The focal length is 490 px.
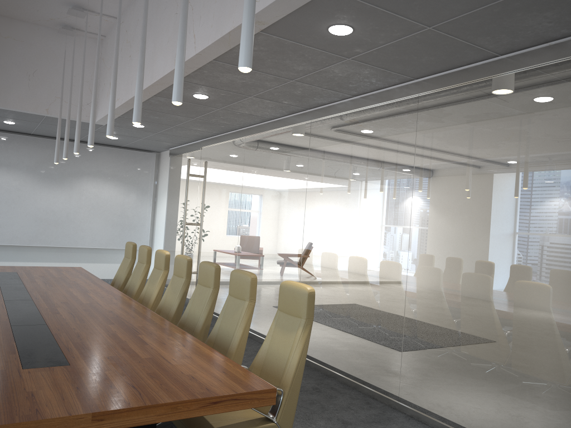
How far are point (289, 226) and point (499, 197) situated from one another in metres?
3.42

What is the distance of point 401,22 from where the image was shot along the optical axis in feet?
12.6

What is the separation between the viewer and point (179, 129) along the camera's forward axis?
9.22 m

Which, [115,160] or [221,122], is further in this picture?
[115,160]

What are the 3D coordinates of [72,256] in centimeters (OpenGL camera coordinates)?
(-511, -102, -1186)

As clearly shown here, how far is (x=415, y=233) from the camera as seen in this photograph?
17.0 feet

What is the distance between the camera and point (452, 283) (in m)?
4.73

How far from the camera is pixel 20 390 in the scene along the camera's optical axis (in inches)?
103

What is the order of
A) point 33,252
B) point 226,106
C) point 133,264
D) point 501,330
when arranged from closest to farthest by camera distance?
1. point 501,330
2. point 226,106
3. point 133,264
4. point 33,252

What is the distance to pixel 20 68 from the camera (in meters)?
8.39

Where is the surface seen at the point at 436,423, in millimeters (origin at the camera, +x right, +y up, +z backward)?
(1455, -2013, -4753)

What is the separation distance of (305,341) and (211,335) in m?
1.30

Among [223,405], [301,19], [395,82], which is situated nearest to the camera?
[223,405]

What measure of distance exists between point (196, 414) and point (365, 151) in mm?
4014

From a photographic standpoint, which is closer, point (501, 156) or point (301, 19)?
point (301, 19)

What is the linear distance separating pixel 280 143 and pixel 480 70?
3599 mm

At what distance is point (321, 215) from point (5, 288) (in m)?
3.92

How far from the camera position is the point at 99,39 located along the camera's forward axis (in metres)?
5.91

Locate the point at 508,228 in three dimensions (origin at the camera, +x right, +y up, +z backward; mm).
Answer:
(1926, -123, -4276)

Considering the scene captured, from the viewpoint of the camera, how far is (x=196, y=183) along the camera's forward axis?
34.4 ft

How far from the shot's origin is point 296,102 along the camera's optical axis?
6.62 m

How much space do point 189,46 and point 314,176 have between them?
2.51 metres

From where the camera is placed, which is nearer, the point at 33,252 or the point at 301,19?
the point at 301,19
